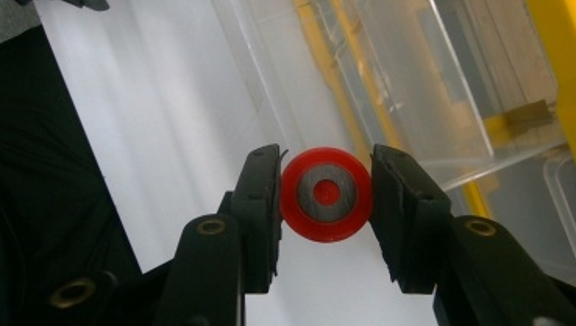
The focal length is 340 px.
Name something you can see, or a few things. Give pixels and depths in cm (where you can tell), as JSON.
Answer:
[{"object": "small red wheel", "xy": [327, 194], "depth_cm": 9.1}, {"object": "open drawer", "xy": [405, 78]}]

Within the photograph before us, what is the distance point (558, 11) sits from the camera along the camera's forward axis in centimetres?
11.6

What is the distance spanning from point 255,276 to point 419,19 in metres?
0.132

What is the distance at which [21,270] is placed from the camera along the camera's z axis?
41.4 cm

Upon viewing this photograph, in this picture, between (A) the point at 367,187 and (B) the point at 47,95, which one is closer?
(A) the point at 367,187

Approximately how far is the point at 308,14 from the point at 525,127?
0.938ft

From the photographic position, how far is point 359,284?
41.7cm

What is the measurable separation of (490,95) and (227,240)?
23.2 centimetres

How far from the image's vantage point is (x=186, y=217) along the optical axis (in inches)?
15.92

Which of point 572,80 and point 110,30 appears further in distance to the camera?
point 110,30

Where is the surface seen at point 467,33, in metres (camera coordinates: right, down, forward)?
(0.125, -0.090, 0.231)

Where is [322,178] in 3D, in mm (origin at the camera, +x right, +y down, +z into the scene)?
(9, 4, 91)

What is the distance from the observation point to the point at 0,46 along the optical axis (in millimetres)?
464

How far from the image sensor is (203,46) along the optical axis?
41.0cm

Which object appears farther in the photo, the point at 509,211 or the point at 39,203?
the point at 39,203

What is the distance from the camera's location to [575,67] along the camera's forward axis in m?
0.114

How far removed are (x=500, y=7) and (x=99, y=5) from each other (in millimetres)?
321

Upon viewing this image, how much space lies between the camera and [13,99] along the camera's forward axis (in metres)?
0.438
